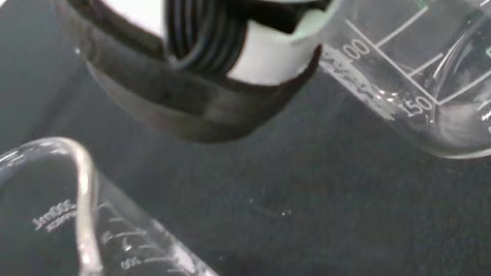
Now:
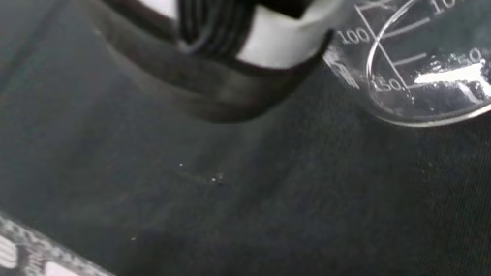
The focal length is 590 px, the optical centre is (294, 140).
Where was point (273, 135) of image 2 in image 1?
[331, 179]
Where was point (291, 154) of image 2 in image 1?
[348, 195]
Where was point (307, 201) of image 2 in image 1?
[367, 230]
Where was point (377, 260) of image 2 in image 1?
[428, 272]
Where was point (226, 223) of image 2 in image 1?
[301, 246]
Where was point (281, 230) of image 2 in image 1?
[349, 252]
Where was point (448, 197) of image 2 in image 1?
[477, 228]
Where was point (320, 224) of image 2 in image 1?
[380, 247]
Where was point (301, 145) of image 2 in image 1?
[356, 188]
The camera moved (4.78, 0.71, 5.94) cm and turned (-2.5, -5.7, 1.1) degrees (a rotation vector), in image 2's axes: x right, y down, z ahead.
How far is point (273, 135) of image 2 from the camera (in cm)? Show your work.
Same point in image 1: (331, 179)
Lens distortion: small
With the camera's turn undone = (331, 179) rotated by (2.5, 5.7, -1.1) degrees = (391, 152)
Parallax in x = 391 - 273 = 118 px
Pixels from centre = 391 - 294 = 97 px
Depth = (focal length * move right - pixels from centre * move ahead) / parallax = (590 * 4.78 - 97 * 5.94) / 118 = (2820.2 - 576.18) / 118 = 2244.02 / 118 = 19.0 cm
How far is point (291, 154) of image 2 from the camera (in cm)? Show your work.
Same point in image 1: (348, 195)
Lens distortion: small
With the camera's turn undone = (348, 195) rotated by (2.5, 5.7, -1.1) degrees = (408, 168)
Parallax in x = 408 - 291 = 117 px
Pixels from centre = 408 - 294 = 114 px
Depth = (focal length * move right - pixels from centre * move ahead) / parallax = (590 * 4.78 - 114 * 5.94) / 117 = (2820.2 - 677.16) / 117 = 2143.04 / 117 = 18.3 cm
